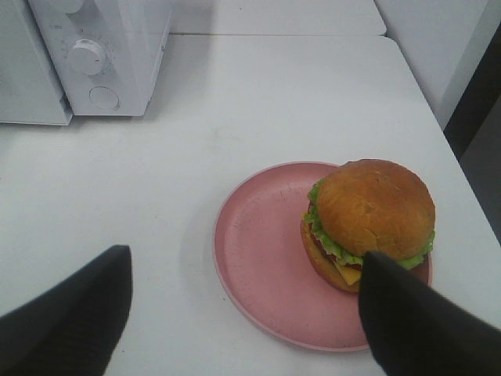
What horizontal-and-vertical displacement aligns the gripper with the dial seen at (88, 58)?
0.177 m left; 0.041 m up.

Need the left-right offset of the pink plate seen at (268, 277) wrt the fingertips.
0.016 m right.

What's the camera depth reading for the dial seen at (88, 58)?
~0.435 m.

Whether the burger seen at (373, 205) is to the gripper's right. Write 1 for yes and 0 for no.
1

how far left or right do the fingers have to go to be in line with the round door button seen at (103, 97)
0.181 m left.

